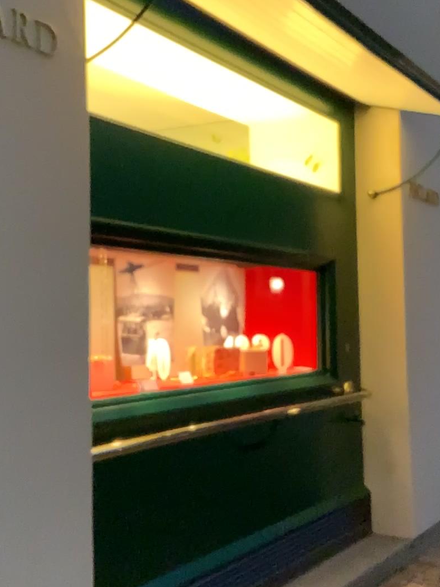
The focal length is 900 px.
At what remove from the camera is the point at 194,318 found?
4843 millimetres

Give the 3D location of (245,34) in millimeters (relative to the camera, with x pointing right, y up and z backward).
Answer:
(115, 1192, -4097)

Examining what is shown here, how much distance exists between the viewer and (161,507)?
151 inches

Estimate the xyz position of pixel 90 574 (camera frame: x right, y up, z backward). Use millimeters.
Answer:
(-425, -919, -2952)

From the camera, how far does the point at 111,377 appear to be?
4004mm

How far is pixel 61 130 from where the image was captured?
2.80 m

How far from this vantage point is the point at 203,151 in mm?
4185

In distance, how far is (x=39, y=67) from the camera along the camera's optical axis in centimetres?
273

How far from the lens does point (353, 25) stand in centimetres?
390

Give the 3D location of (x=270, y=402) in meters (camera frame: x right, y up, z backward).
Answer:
(0.27, -0.58, -4.79)

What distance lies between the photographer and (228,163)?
4.40 meters

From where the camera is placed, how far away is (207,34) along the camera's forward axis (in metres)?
4.20
